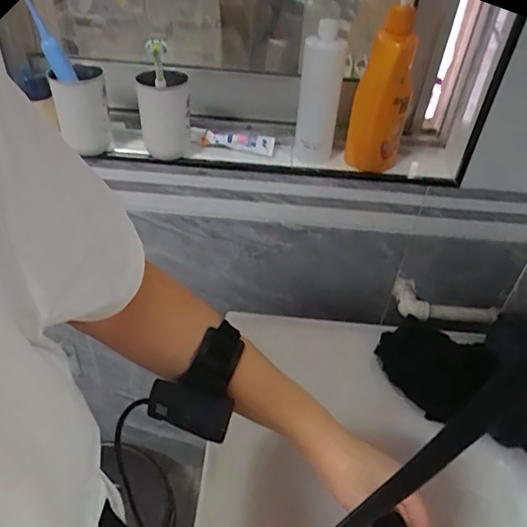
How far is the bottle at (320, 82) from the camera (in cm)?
74.9
